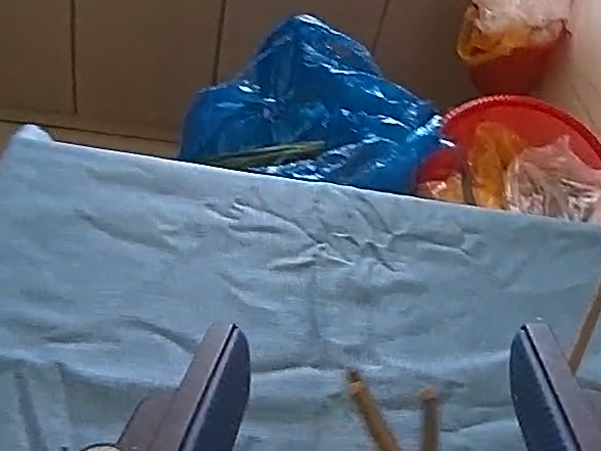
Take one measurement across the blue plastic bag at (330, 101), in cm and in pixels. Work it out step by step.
True size: about 30.4 cm
Edge pixels: (218, 83), (444, 121)
Size in the image = sqrt((444 - 218)^2 + (121 - 83)^2) = 229 px
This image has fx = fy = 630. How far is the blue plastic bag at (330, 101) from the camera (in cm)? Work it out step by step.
Distance from the camera = focal length * true size / size in the image = 630 * 30.4 / 229 = 83.6 cm
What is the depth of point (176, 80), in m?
1.494
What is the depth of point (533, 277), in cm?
55.1
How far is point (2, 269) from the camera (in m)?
0.402
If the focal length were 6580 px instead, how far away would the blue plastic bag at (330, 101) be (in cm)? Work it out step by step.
Distance from the camera = focal length * true size / size in the image = 6580 * 30.4 / 229 = 873.5 cm
